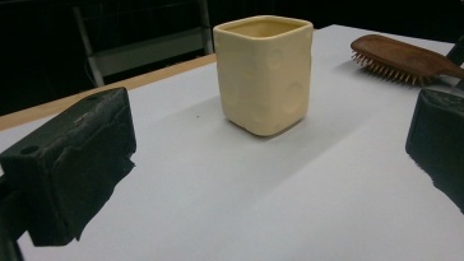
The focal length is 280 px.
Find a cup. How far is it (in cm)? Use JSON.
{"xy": [261, 42], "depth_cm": 24.0}
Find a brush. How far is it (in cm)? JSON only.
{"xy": [406, 63], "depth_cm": 38.0}
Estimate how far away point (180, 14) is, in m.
1.898
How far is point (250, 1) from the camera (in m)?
2.290
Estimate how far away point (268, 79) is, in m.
0.257
